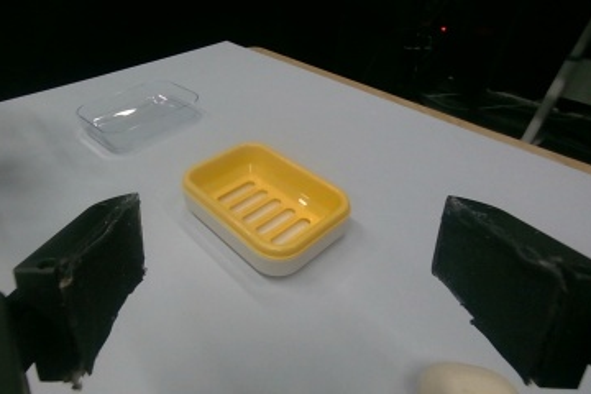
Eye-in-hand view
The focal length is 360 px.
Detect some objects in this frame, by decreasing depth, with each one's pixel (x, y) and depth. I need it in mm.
clear glass dish: [128, 120], 465 mm
yellow soap dish: [274, 212], 313 mm

